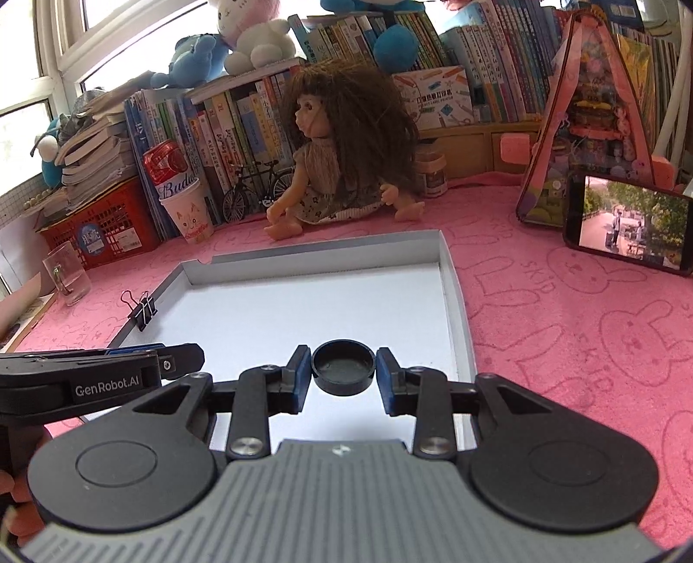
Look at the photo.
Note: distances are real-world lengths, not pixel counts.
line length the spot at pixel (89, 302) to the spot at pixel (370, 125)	20.7 inches
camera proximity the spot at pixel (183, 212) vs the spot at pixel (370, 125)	the spot at pixel (370, 125)
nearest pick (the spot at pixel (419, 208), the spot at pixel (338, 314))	the spot at pixel (338, 314)
